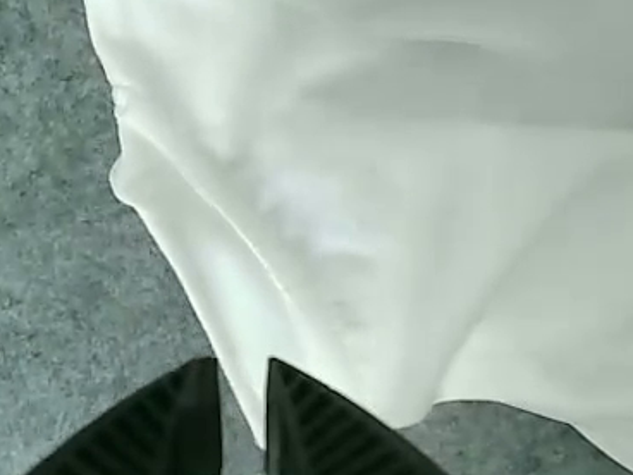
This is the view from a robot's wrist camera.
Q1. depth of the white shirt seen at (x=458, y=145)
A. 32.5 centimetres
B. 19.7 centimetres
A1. B.

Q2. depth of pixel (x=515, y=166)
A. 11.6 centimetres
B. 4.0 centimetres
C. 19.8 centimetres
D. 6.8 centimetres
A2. C.

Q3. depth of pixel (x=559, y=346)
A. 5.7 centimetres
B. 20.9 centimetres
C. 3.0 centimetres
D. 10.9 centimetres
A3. B.

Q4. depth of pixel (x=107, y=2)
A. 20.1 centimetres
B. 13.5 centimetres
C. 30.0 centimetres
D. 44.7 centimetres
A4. A.

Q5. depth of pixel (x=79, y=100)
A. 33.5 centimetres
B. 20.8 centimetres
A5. B.

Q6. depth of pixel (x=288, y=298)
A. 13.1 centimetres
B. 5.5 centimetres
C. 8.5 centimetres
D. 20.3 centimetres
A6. D.

